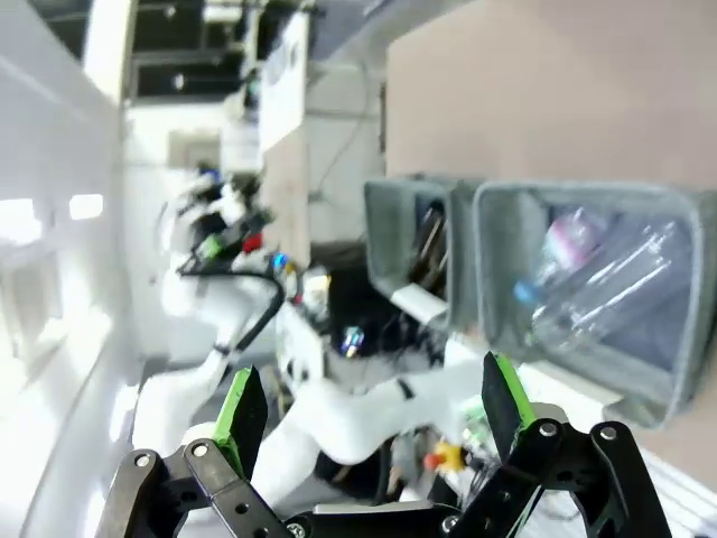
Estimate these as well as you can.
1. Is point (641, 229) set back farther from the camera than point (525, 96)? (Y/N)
N
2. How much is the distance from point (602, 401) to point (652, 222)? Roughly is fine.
Close to 19 cm.
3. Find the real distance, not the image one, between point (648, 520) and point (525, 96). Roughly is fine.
56 cm or so.
